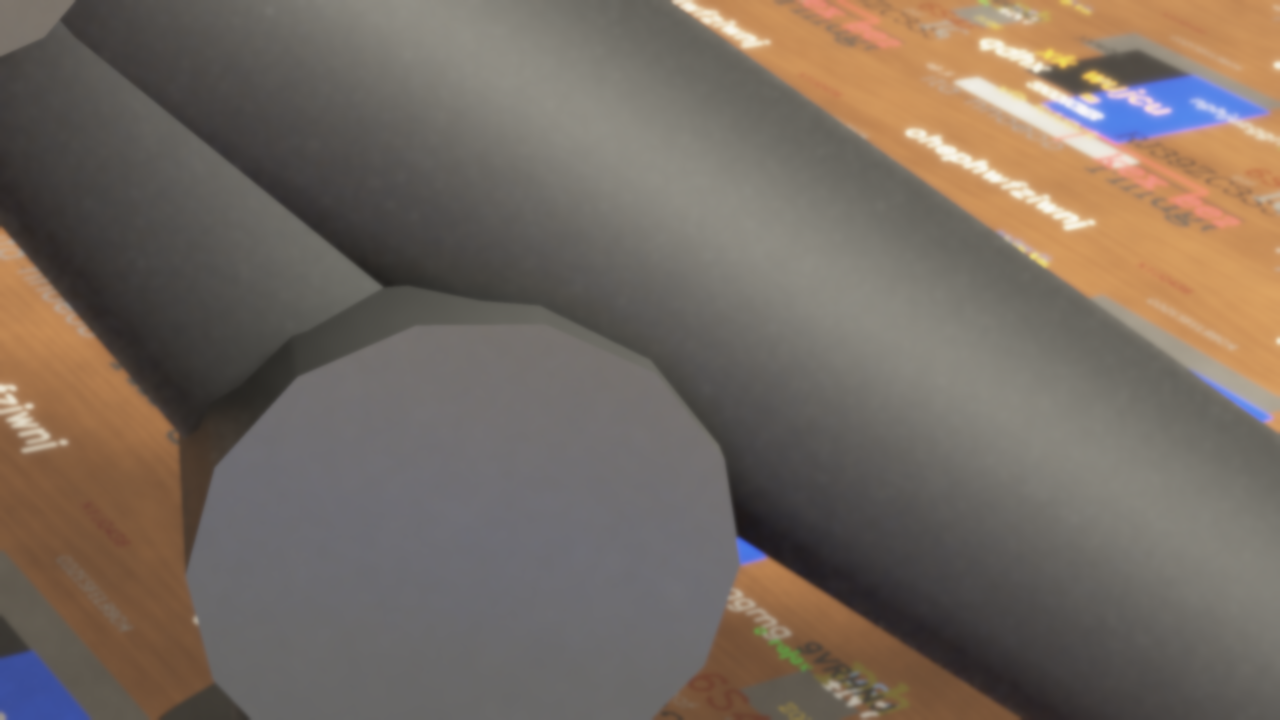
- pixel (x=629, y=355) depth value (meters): 0.55
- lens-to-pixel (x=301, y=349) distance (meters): 0.55
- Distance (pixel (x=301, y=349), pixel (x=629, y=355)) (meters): 0.06
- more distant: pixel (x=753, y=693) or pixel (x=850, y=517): pixel (x=753, y=693)
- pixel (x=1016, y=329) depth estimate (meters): 0.58
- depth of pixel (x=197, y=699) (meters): 0.69
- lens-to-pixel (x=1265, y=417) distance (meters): 0.95
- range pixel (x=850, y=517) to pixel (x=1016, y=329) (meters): 0.05
